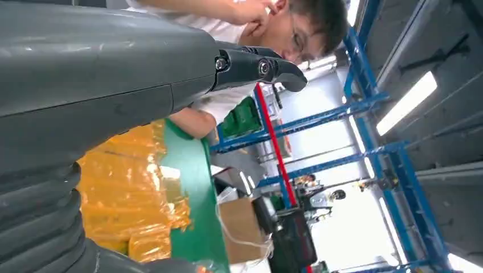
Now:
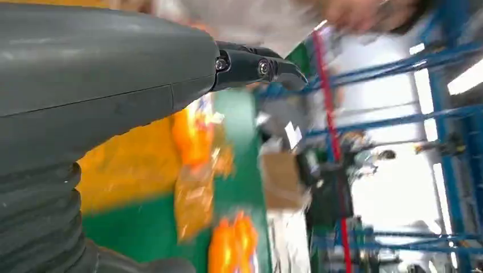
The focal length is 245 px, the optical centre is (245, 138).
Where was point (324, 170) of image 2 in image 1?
[283, 214]
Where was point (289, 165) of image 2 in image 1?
[246, 213]
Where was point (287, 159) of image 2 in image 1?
[245, 205]
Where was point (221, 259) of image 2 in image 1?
out of view
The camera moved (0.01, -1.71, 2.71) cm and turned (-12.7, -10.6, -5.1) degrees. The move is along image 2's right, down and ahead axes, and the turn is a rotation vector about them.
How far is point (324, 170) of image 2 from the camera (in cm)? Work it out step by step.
Same point in image 1: (283, 214)
Lens distortion: small
With the camera's turn undone = (283, 214) rotated by (12.7, 10.6, 5.1) degrees = (324, 164)
Shift in y = 164 − 170 = -6 px, too small to triangulate
Depth by eye ≈ 145.6 cm
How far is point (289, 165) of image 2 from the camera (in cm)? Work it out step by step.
Same point in image 1: (246, 213)
Lens distortion: small
With the camera's turn undone = (246, 213) rotated by (12.7, 10.6, 5.1) degrees = (287, 159)
Shift in y = 159 − 165 = -6 px, too small to triangulate
Depth by eye ≈ 77.2 cm
